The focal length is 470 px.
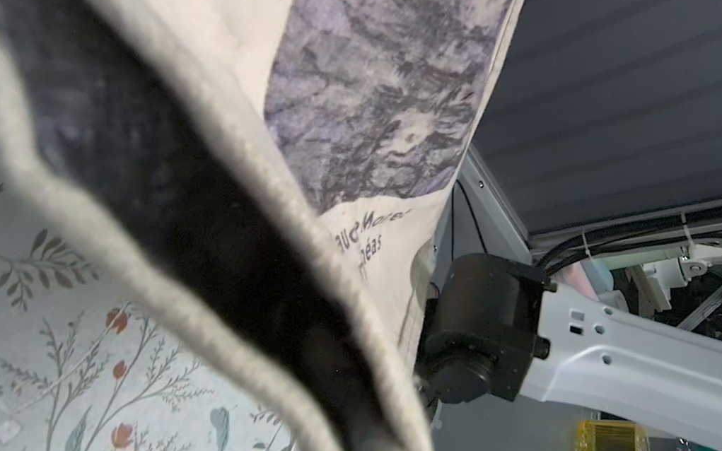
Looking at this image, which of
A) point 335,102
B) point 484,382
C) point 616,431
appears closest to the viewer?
point 335,102

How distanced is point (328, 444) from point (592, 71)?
1.723 feet

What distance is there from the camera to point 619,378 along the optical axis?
296 mm

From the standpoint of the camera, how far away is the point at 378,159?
20.8 centimetres

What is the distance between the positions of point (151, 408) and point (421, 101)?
22.1cm

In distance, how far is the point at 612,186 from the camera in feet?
1.982

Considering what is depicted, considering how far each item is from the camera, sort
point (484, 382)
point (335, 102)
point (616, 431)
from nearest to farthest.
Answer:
point (335, 102)
point (484, 382)
point (616, 431)

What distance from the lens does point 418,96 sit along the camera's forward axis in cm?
19.2

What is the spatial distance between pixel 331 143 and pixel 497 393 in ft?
0.706

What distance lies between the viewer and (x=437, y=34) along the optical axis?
17.1 centimetres

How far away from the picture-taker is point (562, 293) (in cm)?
32.9

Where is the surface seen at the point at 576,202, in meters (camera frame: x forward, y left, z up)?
(0.644, -0.296, 0.031)

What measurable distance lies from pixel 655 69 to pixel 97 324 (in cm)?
53.6

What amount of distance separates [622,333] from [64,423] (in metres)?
0.326

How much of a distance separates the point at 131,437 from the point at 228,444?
63 mm

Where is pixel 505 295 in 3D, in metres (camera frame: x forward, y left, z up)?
(0.323, -0.098, -0.044)

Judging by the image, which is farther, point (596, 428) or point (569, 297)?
point (596, 428)

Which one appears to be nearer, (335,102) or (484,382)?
(335,102)

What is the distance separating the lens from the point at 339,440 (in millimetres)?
90

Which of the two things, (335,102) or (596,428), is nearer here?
(335,102)

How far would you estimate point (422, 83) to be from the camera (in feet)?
0.616

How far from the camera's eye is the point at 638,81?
1.618ft

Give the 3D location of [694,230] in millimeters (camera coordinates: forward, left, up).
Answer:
(580, -412, -4)
